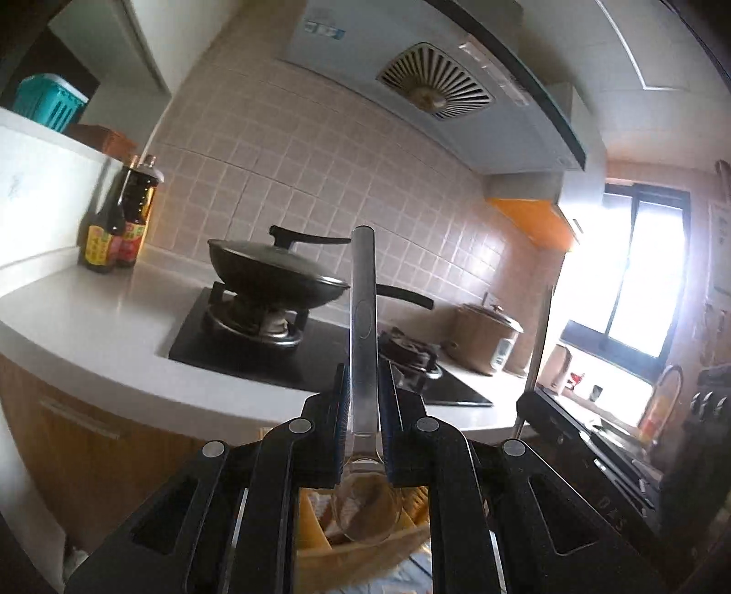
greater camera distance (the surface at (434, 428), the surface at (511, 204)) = surface at (511, 204)
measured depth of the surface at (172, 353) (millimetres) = 321
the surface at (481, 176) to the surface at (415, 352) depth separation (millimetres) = 329
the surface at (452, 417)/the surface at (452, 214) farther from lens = surface at (452, 214)
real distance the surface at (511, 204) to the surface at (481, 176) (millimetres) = 180
